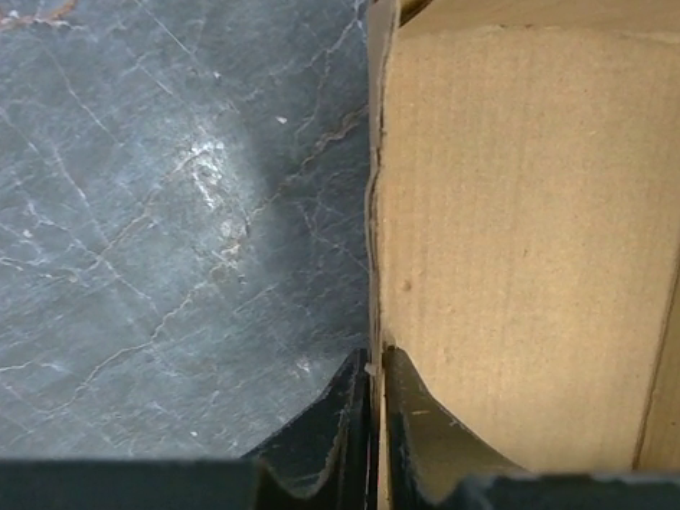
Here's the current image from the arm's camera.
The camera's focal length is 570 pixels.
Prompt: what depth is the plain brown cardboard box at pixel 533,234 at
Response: 15.0 centimeters.

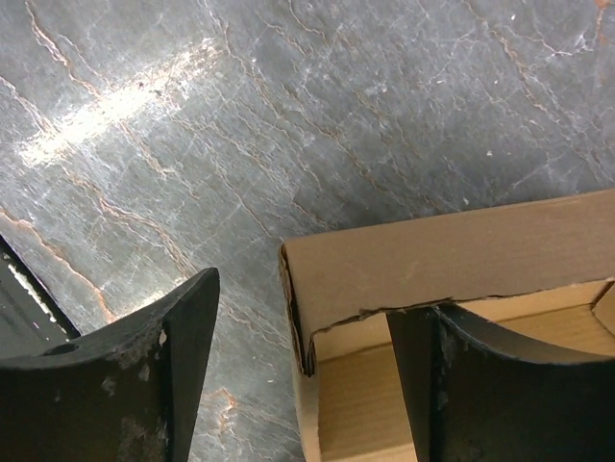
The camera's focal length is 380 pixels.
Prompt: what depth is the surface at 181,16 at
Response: 15.5 centimeters.

